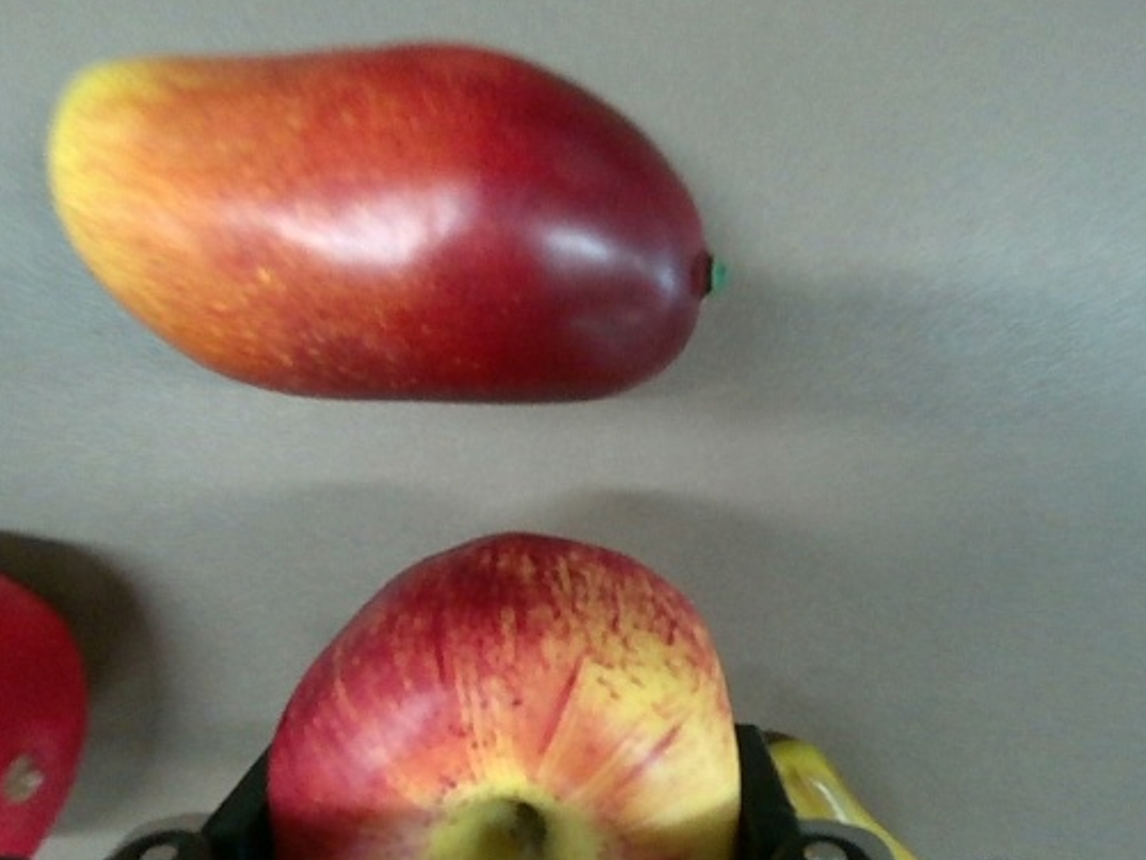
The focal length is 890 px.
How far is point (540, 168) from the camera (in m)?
0.143
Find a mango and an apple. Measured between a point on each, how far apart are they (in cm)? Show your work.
Mango: pixel (376, 225), depth ~ 14.0 cm
Apple: pixel (506, 755), depth ~ 11.3 cm
Offset across the image ~ 7.8 cm
Depth offset = 14.0 - 11.3 = 2.7 cm
Distance = sqrt(offset across the image**2 + depth offset**2) = sqrt(7.8**2 + 2.7**2) = 8.3 cm
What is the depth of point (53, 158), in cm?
15.6
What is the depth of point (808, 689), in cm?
21.6
